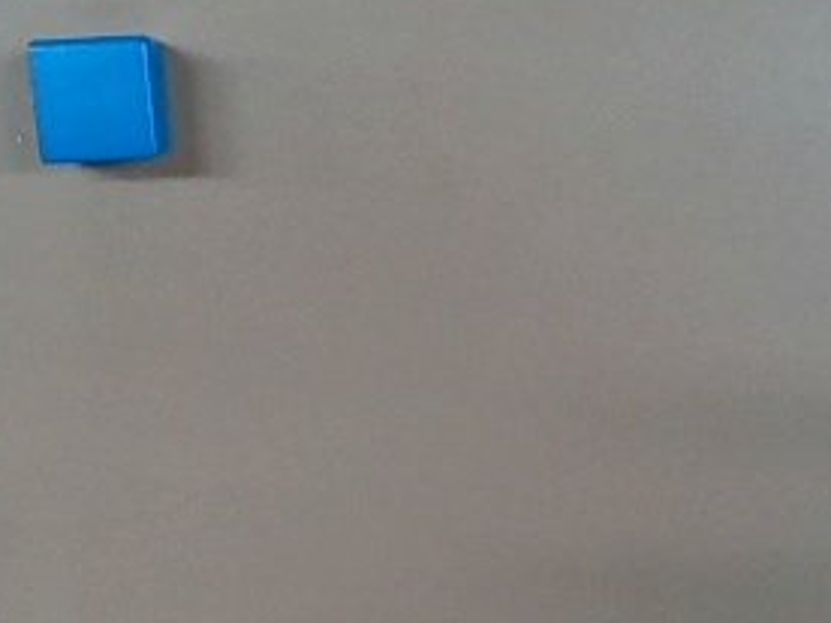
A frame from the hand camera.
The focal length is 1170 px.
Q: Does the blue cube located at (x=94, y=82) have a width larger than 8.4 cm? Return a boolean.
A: False
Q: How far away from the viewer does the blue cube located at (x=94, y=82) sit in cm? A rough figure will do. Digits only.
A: 48
